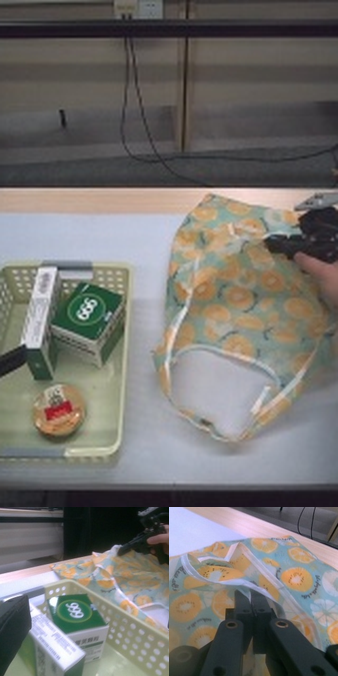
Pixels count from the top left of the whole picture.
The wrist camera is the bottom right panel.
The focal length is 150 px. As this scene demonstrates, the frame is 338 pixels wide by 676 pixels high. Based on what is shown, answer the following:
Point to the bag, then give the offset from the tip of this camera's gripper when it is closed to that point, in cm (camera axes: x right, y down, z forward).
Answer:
(172, 609), offset (-9.2, 1.6, 6.3)

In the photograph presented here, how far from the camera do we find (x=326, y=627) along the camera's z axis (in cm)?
20.8

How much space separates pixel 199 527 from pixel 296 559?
22.1 centimetres

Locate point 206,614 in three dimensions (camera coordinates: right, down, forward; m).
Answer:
(-0.057, 0.029, 0.182)

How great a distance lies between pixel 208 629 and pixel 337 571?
0.707 ft

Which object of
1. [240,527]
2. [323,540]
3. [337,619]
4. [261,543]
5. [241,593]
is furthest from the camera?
[323,540]

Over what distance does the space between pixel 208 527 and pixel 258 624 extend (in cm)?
31.3

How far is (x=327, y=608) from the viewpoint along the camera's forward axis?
22.3 cm

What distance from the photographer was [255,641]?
0.08m

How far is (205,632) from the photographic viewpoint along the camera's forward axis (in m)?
0.18

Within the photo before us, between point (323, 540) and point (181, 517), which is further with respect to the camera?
point (323, 540)

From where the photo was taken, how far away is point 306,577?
25.3 cm

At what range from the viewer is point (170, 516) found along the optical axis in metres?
0.35

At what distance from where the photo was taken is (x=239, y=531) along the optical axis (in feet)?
1.15

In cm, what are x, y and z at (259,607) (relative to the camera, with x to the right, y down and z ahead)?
(0.3, 0.9, 8.6)

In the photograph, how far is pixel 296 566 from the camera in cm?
26.5

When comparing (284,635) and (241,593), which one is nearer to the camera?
(284,635)

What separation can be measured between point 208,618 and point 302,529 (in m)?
1.52
